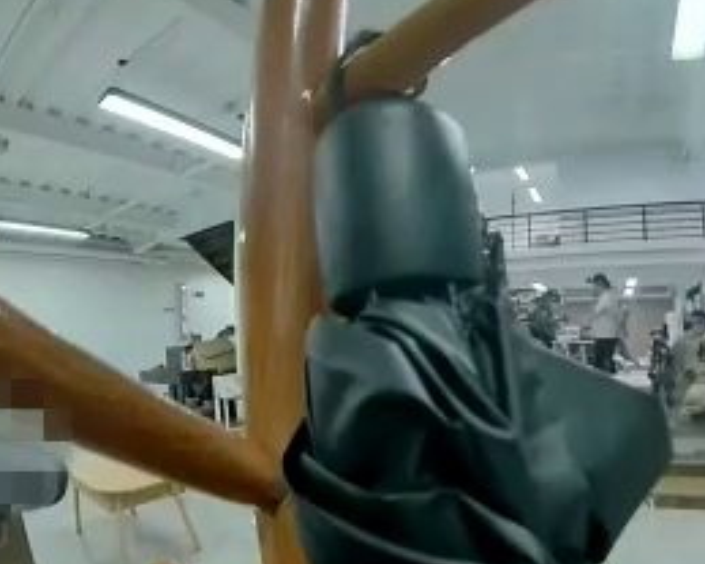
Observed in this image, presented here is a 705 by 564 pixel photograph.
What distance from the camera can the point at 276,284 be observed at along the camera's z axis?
0.429 feet

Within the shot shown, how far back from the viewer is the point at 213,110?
3199 mm

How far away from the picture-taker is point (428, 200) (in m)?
0.102

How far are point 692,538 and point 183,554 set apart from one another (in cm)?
273.6

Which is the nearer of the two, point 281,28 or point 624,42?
point 281,28

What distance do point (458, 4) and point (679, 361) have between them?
12.749ft

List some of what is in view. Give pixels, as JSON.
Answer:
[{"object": "folded black umbrella", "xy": [442, 470]}]

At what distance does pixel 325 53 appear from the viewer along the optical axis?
0.141m

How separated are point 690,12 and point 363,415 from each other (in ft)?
7.613

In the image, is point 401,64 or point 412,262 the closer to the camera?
point 412,262

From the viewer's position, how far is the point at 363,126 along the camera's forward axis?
0.112 metres

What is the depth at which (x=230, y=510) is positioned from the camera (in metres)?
2.541

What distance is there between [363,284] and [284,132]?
6.5 centimetres

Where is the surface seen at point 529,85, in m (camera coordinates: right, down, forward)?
(1.187, -1.460, 2.726)

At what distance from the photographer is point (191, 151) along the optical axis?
383.0 cm

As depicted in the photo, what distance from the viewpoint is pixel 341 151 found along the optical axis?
0.371ft

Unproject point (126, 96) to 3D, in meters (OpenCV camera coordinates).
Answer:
(-1.367, -1.120, 2.418)

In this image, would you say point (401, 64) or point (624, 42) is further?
point (624, 42)
